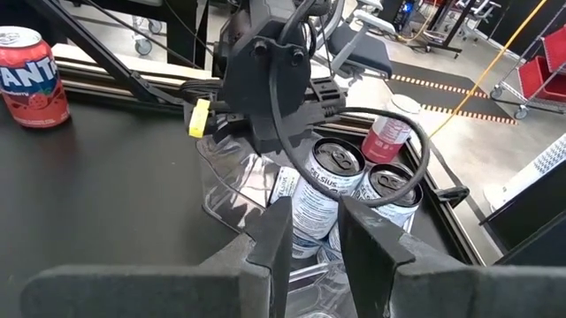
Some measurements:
the red can @ (34, 96) vertical offset from gripper line, end-effector frame (meters)	up: 0.003
the red can @ (34, 96) distance from lens (meters)	0.376
finger-to-white soda can @ (334, 164) gap (meters)	0.147
the red can @ (34, 96) horizontal offset from tool tip (meters)	left: 0.347
